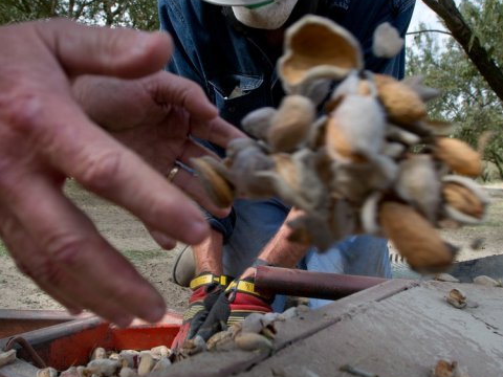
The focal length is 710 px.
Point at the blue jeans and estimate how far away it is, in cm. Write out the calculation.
Location: (328, 262)
Opposite edges: (232, 235), (391, 268)
Size in the image = sqrt((391 - 232)^2 + (268 - 235)^2) = 162 px
Real size: about 30.4 cm
Depth = focal length * real size / size in the image = 710 * 30.4 / 162 = 133.2 cm
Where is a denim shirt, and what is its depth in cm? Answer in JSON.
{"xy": [259, 50], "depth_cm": 114.4}
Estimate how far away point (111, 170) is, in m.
0.53
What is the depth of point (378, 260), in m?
1.33
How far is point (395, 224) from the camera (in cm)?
52.9
